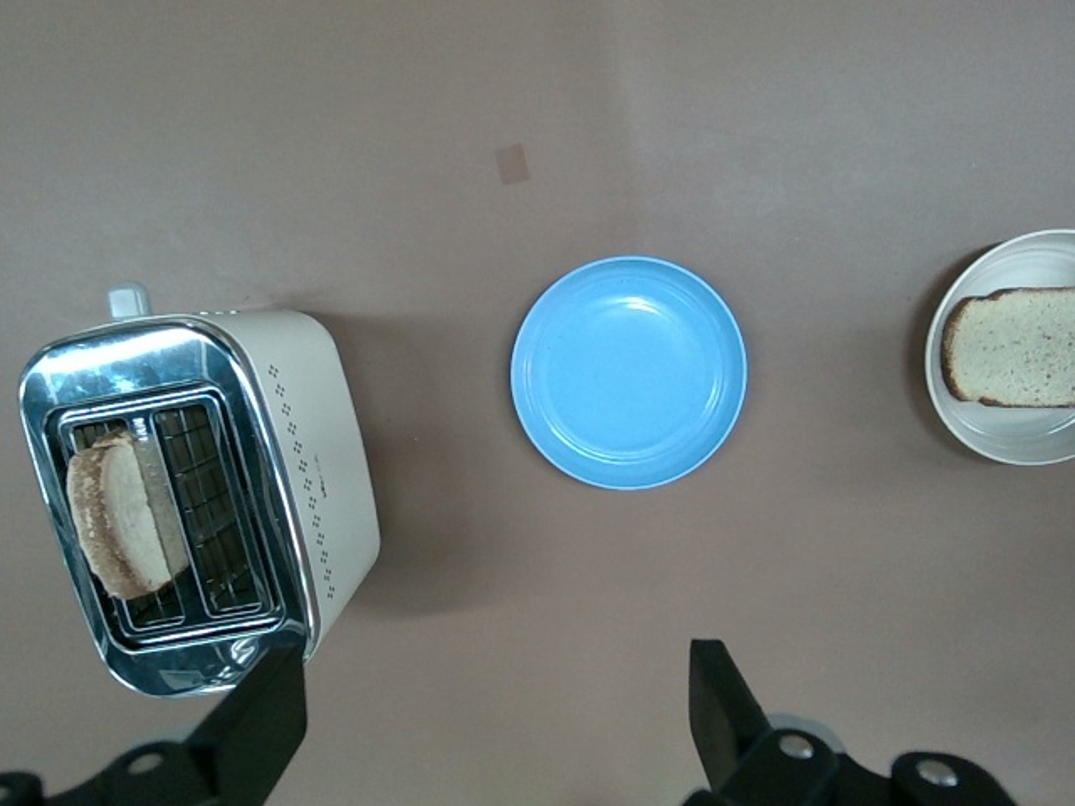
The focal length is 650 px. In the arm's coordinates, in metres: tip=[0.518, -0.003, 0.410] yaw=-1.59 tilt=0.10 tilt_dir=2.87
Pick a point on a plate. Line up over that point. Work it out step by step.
Plate: pixel (629, 360)
Spot straight below the gripper: (543, 394)
Error right in the picture ≈ 0.074 m
Error up in the picture ≈ 0.028 m
Picture right, in the arm's axes = (cos(yaw), sin(yaw)) = (cos(-1.59), sin(-1.59)) = (-0.019, -1.000)
Picture up, in the arm's axes = (-sin(yaw), cos(yaw)) = (1.000, -0.019)
Move = error right × picture right + error up × picture up = 0.074 × (-0.019, -1.000) + 0.028 × (1.000, -0.019) = (0.027, -0.075) m
Goal = tip + move = (0.518, -0.003) + (0.027, -0.075) = (0.545, -0.078) m
Length of the move = √(0.027² + (-0.075)²) = 0.080 m
Lined up before moving (within 0.02 m)? 0.080 ≥ 0.02, so no
